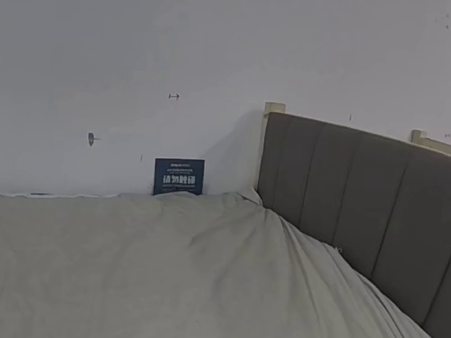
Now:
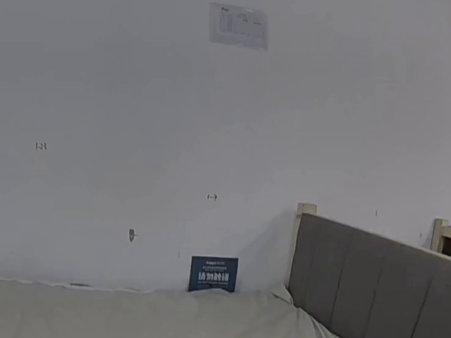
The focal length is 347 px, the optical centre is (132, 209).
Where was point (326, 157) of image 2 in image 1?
[295, 57]
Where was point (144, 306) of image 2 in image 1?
[104, 209]
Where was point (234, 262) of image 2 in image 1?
[200, 164]
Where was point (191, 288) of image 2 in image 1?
[156, 191]
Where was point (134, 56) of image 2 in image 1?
out of view
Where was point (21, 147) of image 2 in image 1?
out of view
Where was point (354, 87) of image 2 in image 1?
out of view
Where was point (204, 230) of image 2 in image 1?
[167, 132]
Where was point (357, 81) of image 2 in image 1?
out of view
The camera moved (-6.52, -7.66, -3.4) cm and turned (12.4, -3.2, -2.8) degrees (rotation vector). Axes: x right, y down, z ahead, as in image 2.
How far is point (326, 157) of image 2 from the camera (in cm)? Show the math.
In image 1: (295, 57)
Lens distortion: too large to triangulate
Depth: about 119.3 cm
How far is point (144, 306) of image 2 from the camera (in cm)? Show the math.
In image 1: (104, 209)
Lens distortion: small
Corrected for the turn = (104, 209) rotated by (-12.4, 3.2, 2.8) degrees = (121, 284)
Shift in x = 121 - 144 = -23 px
Pixels from centre = 121 - 132 = -11 px
Depth = (focal length * move right - pixels from centre * move ahead) / shift = (347 * (-6.52) - (-11) * (-3.4)) / (-23) = (-2262.44 - 37.4) / (-23) = -2299.84 / (-23) = 100.0 cm
